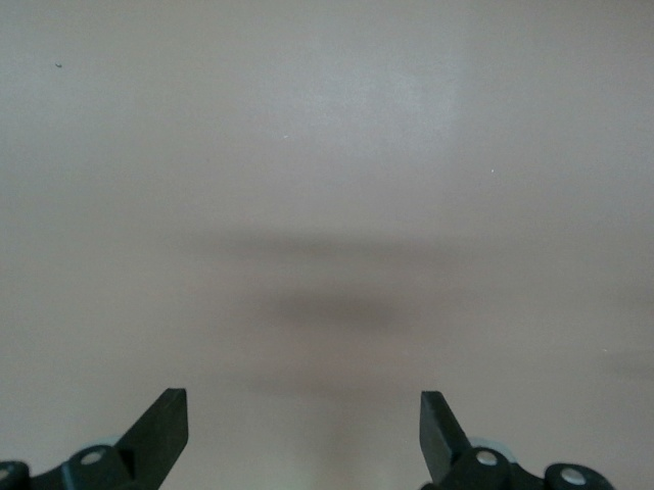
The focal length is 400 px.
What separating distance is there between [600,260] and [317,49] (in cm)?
46.5

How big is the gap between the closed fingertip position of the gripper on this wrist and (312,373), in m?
0.444

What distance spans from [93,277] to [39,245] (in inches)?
3.52

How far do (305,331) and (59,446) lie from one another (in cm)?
46.4

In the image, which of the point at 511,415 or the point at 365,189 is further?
the point at 511,415

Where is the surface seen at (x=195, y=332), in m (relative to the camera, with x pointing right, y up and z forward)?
(-0.200, -0.123, 0.587)

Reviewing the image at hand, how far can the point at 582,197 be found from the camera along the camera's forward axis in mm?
512

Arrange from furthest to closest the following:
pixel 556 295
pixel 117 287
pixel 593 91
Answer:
pixel 117 287, pixel 556 295, pixel 593 91

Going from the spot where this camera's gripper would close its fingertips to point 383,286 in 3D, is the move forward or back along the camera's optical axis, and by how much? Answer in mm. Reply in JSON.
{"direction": "forward", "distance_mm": 390}

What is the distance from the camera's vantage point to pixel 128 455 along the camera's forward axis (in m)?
0.113

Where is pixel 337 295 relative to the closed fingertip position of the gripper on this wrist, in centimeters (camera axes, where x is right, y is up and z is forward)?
(2.1, -0.3, 39.7)

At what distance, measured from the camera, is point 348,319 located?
568mm

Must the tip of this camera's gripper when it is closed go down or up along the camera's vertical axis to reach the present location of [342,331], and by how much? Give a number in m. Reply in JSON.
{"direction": "down", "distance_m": 0.056}

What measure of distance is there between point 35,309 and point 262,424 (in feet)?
1.269

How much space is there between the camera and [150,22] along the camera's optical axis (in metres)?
0.496

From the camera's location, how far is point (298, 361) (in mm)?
587

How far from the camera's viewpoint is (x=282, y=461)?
62.8 centimetres

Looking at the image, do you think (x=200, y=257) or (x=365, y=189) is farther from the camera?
(x=200, y=257)

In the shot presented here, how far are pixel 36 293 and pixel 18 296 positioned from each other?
0.029 m

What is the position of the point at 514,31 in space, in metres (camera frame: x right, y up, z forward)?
(0.223, 0.264, 0.474)

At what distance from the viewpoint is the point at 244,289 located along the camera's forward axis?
22.33 inches

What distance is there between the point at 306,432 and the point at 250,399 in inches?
3.94

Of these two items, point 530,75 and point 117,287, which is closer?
point 530,75

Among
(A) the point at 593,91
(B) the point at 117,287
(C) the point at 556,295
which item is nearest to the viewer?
(A) the point at 593,91

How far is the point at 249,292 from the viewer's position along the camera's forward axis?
0.568m

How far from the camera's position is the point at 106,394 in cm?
62.0

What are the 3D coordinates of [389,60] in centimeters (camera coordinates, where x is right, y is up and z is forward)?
(7.4, 23.5, 49.0)
